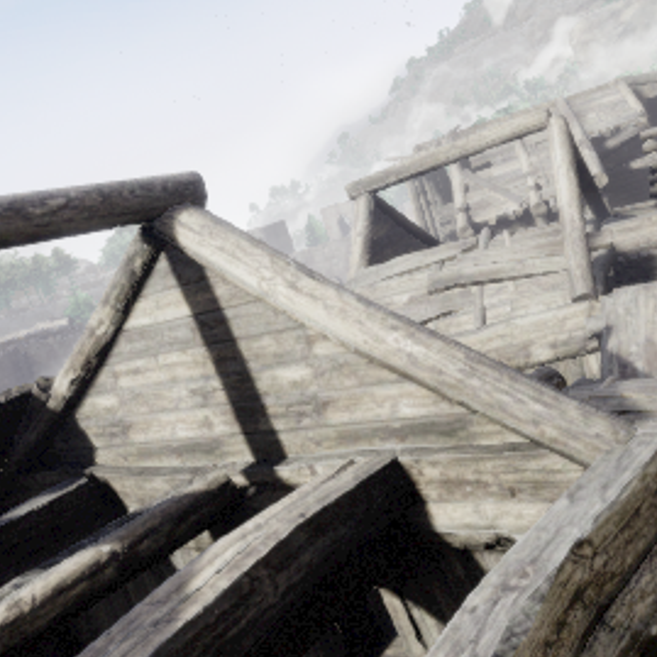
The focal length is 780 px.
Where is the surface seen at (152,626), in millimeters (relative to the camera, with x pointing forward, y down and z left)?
(5341, 1684, 950)

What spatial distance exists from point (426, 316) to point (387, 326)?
776cm

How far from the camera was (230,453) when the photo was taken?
27.0 feet

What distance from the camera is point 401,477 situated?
6.51 metres

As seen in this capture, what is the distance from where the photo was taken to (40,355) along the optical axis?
4852 cm

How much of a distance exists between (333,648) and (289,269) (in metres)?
3.71

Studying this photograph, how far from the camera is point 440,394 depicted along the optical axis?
6036mm

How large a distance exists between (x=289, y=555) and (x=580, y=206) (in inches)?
395

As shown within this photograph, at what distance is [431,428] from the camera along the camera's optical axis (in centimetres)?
642

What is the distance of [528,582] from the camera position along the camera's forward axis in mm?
3984

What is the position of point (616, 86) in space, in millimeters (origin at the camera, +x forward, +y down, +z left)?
(27839, -9278, -11131)

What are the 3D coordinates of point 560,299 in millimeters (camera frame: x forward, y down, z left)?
(12822, -477, -3919)

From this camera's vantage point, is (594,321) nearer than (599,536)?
No

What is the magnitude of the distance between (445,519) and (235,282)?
2.76 meters

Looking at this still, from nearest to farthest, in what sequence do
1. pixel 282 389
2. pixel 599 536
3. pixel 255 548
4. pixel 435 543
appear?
pixel 599 536
pixel 255 548
pixel 435 543
pixel 282 389

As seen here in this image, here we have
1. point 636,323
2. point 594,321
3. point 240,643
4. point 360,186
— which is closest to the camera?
point 240,643

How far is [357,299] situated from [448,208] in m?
29.3

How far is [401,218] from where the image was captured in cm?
1922

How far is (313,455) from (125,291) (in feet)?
8.87

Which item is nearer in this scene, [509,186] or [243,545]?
[243,545]

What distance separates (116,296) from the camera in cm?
865

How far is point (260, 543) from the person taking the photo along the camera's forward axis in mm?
5825

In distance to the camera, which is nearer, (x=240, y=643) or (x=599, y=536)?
(x=599, y=536)
